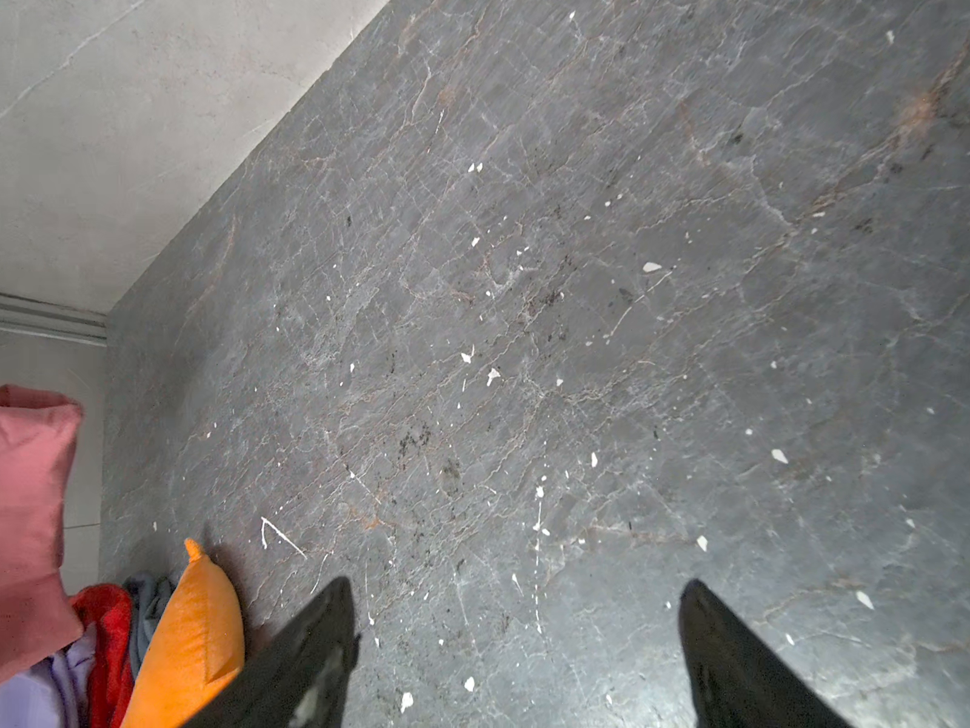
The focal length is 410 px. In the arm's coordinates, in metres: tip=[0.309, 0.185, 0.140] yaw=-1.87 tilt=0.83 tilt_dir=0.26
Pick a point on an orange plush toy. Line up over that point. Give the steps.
Orange plush toy: at (193, 660)
Where the gripper would land: (641, 520)
Gap right in the picture ≈ -0.312 m
Gap up in the picture ≈ -0.105 m
Picture right, in the arm's axes = (cos(yaw), sin(yaw)) = (cos(-1.87), sin(-1.87)) = (-0.295, -0.956)
Picture up, in the arm's axes = (-sin(yaw), cos(yaw)) = (0.956, -0.295)
Move = gap right · picture right + gap up · picture up = -0.312 · (-0.295, -0.956) + (-0.105) · (0.956, -0.295) = (-0.008, 0.329) m
New position = tip + move = (0.309, 0.185) + (-0.008, 0.329) = (0.301, 0.514) m
Distance to move = √((-0.008)² + 0.329²) = 0.329 m
Already lined up (within 0.02 m)? 0.329 ≥ 0.02, so no
